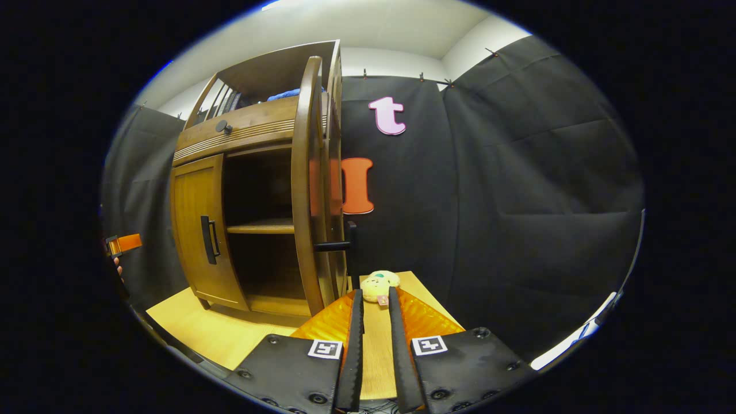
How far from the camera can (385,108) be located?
0.887 metres

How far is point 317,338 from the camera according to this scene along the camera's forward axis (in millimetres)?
68

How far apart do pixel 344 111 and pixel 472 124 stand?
72.2 cm

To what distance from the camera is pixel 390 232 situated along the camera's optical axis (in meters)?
0.905

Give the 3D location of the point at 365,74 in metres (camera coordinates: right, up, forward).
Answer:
(-0.022, 1.002, 0.866)

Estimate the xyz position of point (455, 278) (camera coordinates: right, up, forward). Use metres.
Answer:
(0.535, -0.473, 0.976)

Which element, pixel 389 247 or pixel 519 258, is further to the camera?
pixel 389 247

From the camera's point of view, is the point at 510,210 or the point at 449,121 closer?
the point at 510,210

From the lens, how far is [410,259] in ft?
3.073

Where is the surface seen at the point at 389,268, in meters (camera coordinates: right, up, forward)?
(0.109, -0.344, 0.919)

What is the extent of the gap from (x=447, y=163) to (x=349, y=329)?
42.41 inches

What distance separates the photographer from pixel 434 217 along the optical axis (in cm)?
95.5

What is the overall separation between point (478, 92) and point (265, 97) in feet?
3.839

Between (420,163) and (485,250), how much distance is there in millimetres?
629

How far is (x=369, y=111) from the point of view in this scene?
860mm

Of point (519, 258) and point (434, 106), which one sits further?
point (434, 106)

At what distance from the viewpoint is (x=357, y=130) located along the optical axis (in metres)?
0.858

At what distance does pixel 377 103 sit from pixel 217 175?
0.935m

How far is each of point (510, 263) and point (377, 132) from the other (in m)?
0.992

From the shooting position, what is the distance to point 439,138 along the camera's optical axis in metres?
0.951

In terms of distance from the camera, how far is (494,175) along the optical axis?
73.4cm
